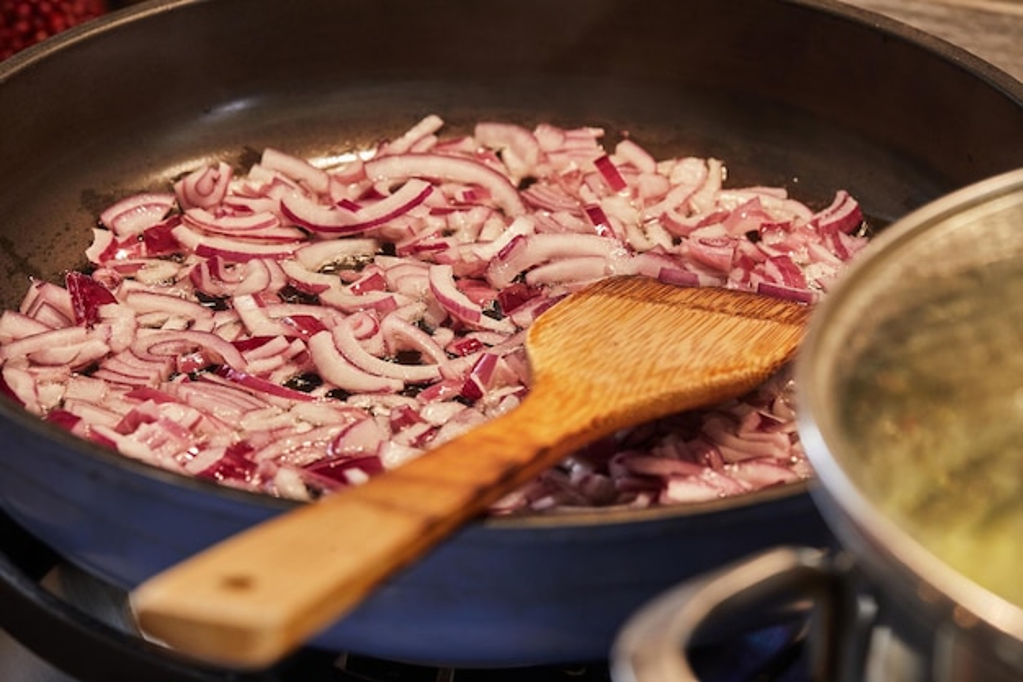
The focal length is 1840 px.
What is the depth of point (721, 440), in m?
0.67
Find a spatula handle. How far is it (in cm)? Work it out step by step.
Pixel: (339, 545)
Opposite edges: (162, 640), (567, 424)
Size in pixels = √((567 - 162)² + (640 - 424)²) = 459 px
Real size ≈ 11.3 cm
Depth = focal length · real size / size in pixels = 1840 · 11.3 / 459 = 45.3 cm
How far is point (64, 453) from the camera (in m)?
0.56
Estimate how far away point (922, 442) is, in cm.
48.5
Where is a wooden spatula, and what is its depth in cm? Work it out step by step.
Pixel: (466, 473)
Opposite edges: (162, 640), (804, 306)
Size in pixels = √((804 - 162)² + (640 - 306)²) = 724 px
Real size ≈ 20.1 cm
Depth = focal length · real size / size in pixels = 1840 · 20.1 / 724 = 51.1 cm
